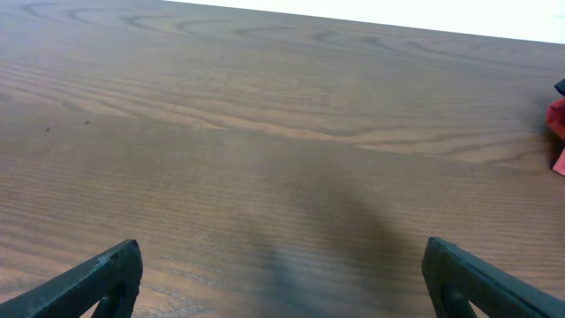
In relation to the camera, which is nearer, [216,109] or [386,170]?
[386,170]

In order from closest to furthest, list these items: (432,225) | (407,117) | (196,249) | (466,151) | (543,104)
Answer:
(196,249) < (432,225) < (466,151) < (407,117) < (543,104)

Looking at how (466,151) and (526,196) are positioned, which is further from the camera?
(466,151)

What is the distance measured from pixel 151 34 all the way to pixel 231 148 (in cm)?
29.4

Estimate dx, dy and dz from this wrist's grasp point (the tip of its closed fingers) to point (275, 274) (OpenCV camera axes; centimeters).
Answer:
(-0.3, 5.4, 12.2)

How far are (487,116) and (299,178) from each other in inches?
10.77

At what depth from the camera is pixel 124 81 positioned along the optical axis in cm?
37.2

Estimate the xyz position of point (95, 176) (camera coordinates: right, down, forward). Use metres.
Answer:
(-0.174, 0.017, 0.268)

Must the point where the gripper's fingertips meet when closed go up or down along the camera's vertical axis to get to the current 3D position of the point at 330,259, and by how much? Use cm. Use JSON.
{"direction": "down", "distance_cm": 4.6}

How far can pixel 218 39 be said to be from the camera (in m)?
0.463

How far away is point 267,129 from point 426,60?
1.010 feet

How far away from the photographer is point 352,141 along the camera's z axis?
32.0cm

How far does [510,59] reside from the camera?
0.475 m

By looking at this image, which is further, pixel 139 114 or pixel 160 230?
pixel 139 114

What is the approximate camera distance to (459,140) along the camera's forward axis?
1.087ft

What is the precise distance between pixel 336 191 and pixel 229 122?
14.5 centimetres

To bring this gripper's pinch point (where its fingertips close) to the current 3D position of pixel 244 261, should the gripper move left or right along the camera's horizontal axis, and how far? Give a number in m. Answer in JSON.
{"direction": "left", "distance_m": 0.028}

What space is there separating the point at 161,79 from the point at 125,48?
10.7cm

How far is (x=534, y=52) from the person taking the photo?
498mm

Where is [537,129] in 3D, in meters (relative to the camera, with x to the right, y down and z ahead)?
(0.321, -0.035, 0.354)

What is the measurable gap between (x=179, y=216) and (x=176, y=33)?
353 millimetres

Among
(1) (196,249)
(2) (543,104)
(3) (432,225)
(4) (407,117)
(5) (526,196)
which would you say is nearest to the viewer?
(1) (196,249)

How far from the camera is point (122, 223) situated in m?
0.238

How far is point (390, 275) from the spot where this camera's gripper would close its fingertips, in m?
0.163

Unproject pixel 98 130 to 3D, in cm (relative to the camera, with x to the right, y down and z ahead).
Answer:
(-19.7, -3.0, 30.9)

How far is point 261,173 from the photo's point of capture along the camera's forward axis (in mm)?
282

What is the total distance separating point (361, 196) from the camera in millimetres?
270
